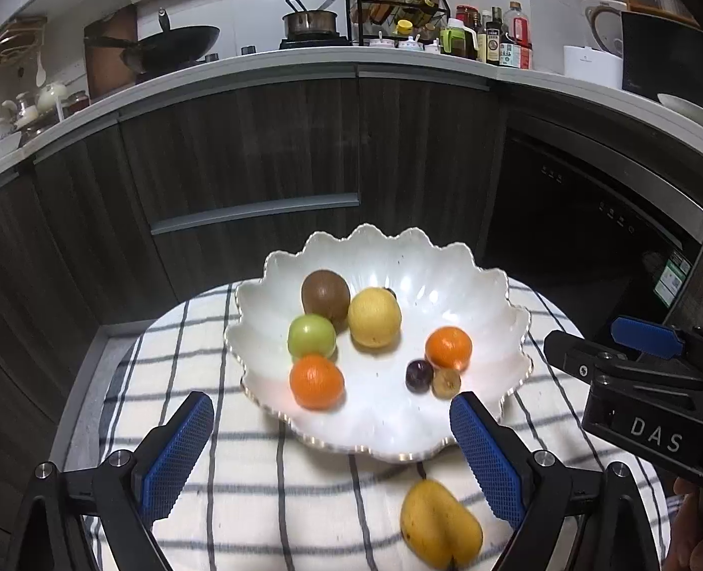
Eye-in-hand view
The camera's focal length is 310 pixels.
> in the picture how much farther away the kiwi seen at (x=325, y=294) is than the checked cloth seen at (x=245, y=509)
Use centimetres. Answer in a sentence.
The kiwi seen at (x=325, y=294) is 12.2 cm farther back.
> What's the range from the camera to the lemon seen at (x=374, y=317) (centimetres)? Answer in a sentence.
I'd say 28.6 cm.
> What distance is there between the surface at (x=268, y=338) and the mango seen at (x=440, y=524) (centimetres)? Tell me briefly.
Best guess: 23.0 cm.
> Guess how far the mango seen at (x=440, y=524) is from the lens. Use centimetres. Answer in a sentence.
I'd say 15.5 cm.
